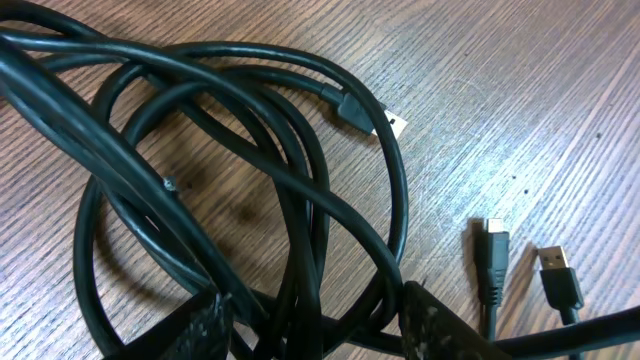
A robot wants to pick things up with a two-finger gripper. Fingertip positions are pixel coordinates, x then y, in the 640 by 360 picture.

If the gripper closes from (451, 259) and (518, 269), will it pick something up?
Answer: Yes

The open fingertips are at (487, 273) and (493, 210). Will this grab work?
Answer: No

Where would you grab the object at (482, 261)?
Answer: [[462, 273], [509, 280]]

